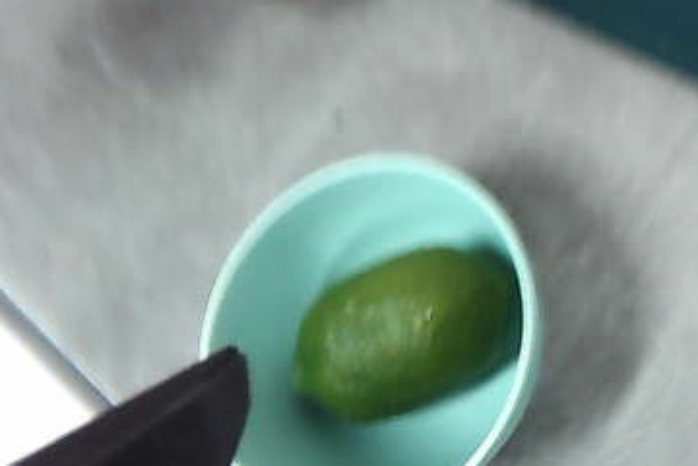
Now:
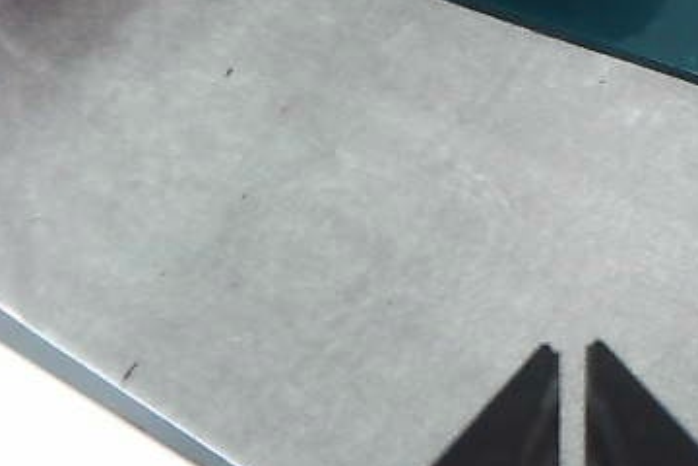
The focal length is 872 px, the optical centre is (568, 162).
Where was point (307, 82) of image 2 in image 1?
[425, 143]
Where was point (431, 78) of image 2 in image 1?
[573, 151]
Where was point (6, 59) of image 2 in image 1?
[105, 83]
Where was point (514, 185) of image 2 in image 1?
[674, 317]
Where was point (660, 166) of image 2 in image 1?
out of view
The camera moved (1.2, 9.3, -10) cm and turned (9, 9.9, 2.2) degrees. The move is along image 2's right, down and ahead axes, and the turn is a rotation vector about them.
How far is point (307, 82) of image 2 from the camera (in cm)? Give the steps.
Same point in image 1: (425, 143)
Lens distortion: small
With the camera's turn undone = (425, 143) rotated by (-9, -9.9, -2.2) degrees = (264, 292)
Disparity in y = 292 - 82 = 210 px
Pixels from centre = 292 - 162 = 130 px
Depth = (focal length × move down - pixels from centre × move ahead) / disparity = (872 × 9.3 - 130 × (-10)) / 210 = (8109.6 - (-1300)) / 210 = 9409.6 / 210 = 44.8 cm
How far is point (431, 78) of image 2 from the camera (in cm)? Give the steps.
Same point in image 1: (573, 151)
Lens distortion: small
With the camera's turn undone = (573, 151) rotated by (-9, -9.9, -2.2) degrees = (422, 293)
Disparity in y = 293 - 78 = 215 px
Pixels from centre = 293 - 162 = 131 px
Depth = (focal length × move down - pixels from centre × move ahead) / disparity = (872 × 9.3 - 131 × (-10)) / 215 = (8109.6 - (-1310)) / 215 = 9419.6 / 215 = 43.8 cm
